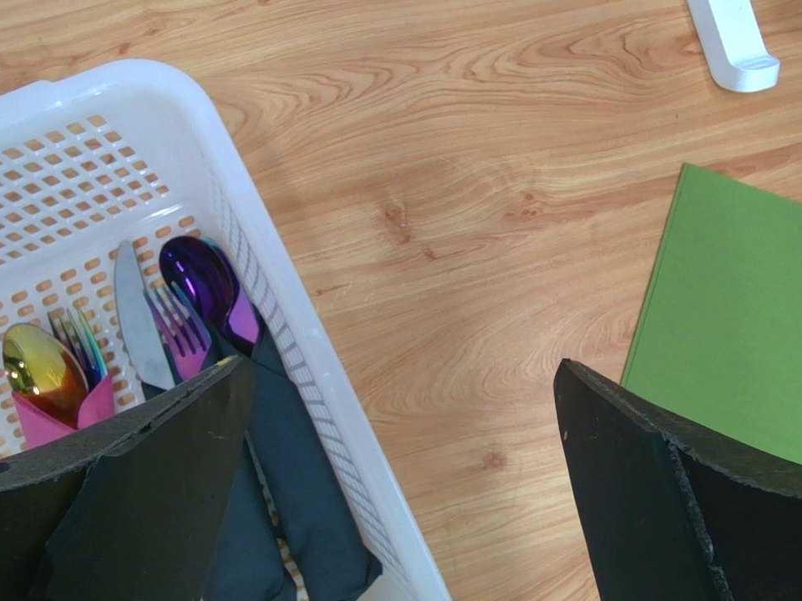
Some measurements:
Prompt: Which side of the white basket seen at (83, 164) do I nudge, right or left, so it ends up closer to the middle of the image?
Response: left

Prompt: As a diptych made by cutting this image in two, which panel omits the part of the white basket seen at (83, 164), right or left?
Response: right

